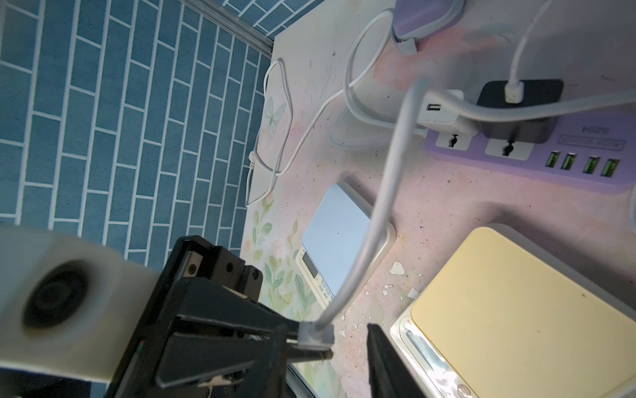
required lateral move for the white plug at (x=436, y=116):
Right.
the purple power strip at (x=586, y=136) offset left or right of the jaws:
Right 20.5 centimeters.
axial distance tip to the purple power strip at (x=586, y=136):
11.8 centimeters.
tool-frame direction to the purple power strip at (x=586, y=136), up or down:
Up.
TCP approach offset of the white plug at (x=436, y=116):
14.9 centimeters.
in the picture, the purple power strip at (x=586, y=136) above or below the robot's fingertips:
Above.
